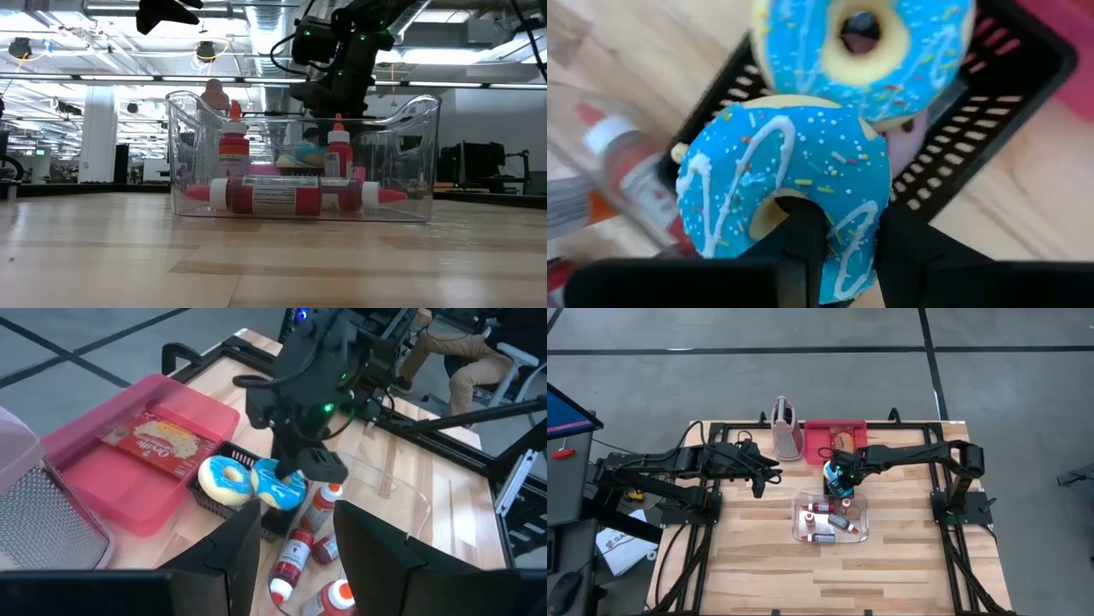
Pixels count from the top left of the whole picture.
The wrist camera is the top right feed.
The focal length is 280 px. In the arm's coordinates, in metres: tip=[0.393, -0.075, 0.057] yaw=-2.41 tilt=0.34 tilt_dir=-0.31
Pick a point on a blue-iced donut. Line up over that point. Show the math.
Blue-iced donut: at (782, 185)
Where the gripper would land: (847, 202)
Error right in the image ≈ -0.017 m
Error up in the image ≈ 0.011 m
Image right, in the arm's axes = (cos(yaw), sin(yaw)) = (cos(-2.41), sin(-2.41)) = (-0.744, -0.668)
Image up, in the arm's axes = (-sin(yaw), cos(yaw)) = (0.668, -0.744)
Move = error right × image right + error up × image up = -0.017 × (-0.744, -0.668) + 0.011 × (0.668, -0.744) = (0.020, 0.003) m
New position = tip + move = (0.393, -0.075) + (0.020, 0.003) = (0.413, -0.072) m
Length of the move = √(0.020² + 0.003²) = 0.02022 m
Lined up to begin with (within 0.02 m)? 0.02022 ≥ 0.02, so no
